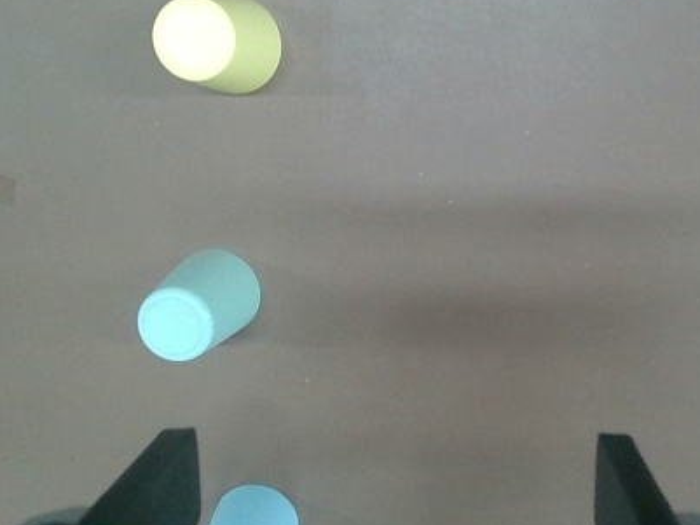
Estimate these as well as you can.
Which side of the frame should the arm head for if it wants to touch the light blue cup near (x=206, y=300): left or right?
left
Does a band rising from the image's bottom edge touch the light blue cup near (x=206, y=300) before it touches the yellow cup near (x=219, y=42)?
yes
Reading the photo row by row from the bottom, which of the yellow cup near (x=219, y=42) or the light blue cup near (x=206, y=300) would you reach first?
the light blue cup
